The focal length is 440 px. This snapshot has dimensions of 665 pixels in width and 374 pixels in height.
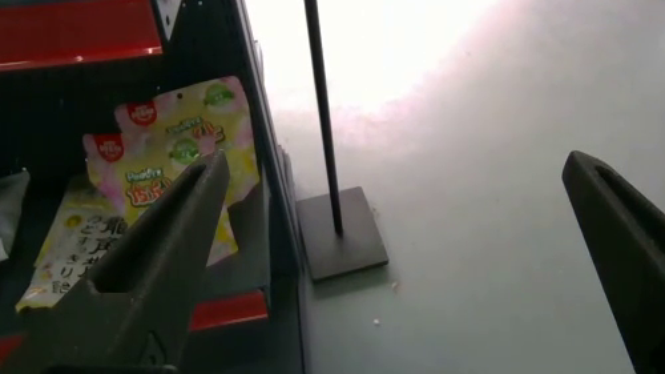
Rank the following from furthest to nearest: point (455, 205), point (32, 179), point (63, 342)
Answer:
point (455, 205) → point (32, 179) → point (63, 342)

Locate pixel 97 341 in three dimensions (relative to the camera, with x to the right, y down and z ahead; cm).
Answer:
(-3.6, 2.4, 7.0)

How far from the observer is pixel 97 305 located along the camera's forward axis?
0.253 ft

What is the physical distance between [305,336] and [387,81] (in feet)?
3.732

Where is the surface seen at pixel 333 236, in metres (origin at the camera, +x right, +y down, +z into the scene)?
(0.005, 0.142, 1.268)

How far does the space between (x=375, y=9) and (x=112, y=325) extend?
7.423 ft

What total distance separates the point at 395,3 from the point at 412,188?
1178mm

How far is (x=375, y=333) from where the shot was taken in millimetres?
1124

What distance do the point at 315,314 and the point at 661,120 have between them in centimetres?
152.3

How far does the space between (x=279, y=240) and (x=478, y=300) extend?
569 mm

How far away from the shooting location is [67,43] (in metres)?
0.318

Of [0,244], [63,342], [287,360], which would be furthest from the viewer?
[287,360]

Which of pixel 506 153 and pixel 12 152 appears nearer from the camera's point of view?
pixel 12 152

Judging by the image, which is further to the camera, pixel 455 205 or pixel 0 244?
pixel 455 205

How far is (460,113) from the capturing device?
5.447 feet

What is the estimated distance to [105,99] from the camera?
707 millimetres

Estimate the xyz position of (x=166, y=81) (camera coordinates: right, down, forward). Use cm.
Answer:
(-25.5, -16.3, 69.8)

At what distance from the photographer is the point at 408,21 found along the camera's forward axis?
2.062m

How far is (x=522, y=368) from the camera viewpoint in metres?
1.044

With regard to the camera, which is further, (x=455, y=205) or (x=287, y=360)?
(x=455, y=205)

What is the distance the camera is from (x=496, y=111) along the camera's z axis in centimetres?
167.0

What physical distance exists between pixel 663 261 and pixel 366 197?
1.339 meters

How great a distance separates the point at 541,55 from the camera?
1895mm
